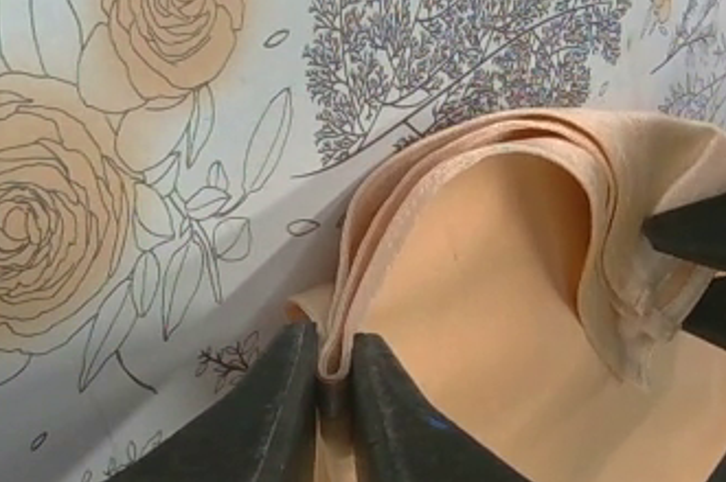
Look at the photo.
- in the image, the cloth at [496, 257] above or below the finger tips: Above.
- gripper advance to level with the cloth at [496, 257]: 5.6 cm.
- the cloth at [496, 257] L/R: Right.
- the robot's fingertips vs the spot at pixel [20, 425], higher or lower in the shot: Higher.
